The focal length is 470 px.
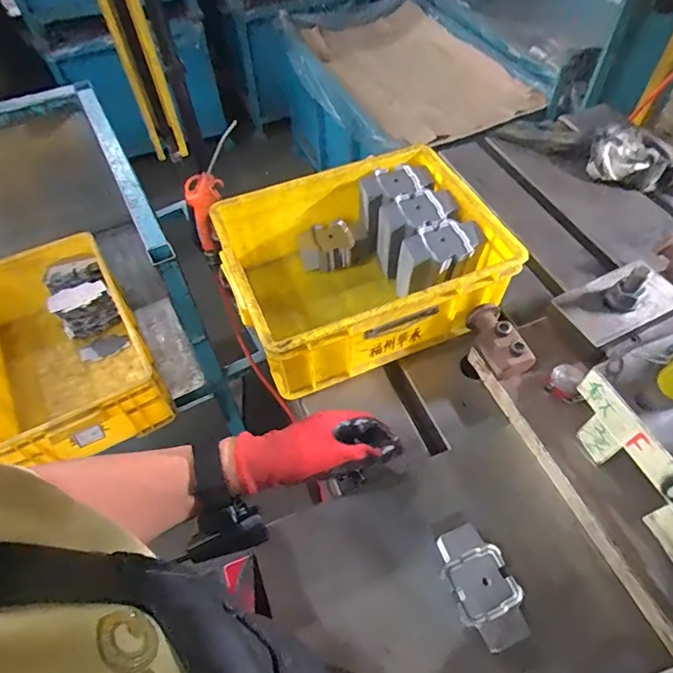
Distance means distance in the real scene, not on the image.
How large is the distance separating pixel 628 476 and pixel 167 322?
47.15 inches

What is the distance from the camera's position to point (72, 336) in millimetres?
1484

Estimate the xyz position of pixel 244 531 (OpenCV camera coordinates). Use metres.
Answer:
(-0.087, 0.185, 0.445)

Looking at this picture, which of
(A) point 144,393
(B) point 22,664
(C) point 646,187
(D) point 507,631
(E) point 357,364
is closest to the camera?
(B) point 22,664

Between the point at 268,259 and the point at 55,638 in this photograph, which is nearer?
the point at 55,638

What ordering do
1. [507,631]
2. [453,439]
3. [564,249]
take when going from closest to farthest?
1. [507,631]
2. [453,439]
3. [564,249]

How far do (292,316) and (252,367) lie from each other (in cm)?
55.3

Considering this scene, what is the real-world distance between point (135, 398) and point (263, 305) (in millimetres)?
494

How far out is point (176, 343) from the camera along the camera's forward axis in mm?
1351

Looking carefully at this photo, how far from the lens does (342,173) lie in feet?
2.321

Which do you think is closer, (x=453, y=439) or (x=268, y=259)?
(x=453, y=439)

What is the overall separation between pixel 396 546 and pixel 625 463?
10.44 inches

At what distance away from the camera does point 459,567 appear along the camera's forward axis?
0.470m

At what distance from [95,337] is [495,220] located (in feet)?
4.268

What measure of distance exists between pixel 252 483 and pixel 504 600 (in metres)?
0.267

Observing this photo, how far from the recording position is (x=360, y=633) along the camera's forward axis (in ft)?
1.505

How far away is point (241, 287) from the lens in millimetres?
576

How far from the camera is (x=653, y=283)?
615mm

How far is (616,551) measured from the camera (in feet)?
1.575

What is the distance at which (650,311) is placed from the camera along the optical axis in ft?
1.935

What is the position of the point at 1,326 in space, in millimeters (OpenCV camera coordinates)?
(-1234, -36, 1727)

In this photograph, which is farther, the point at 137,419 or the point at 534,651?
the point at 137,419

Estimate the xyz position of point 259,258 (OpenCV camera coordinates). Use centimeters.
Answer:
(-12.1, -12.4, 74.2)
